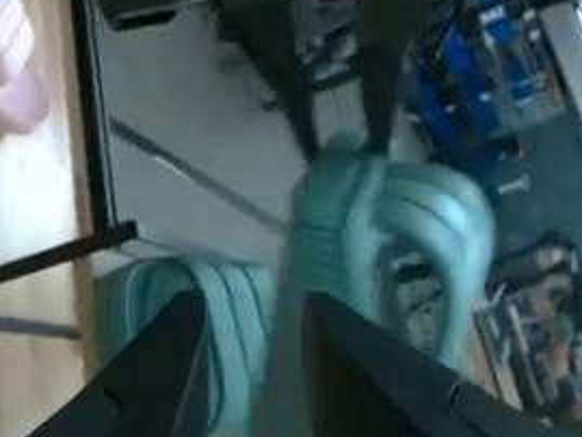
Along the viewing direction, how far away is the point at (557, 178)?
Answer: 476.7 cm.
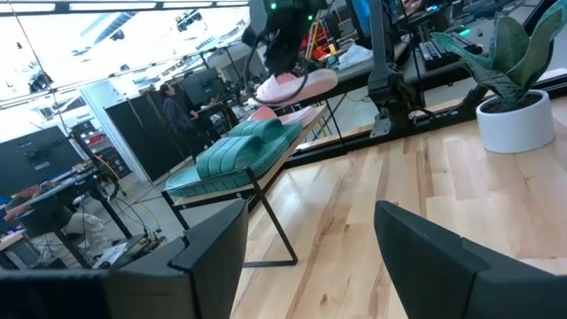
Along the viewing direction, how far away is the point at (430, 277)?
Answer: 7.2 cm.
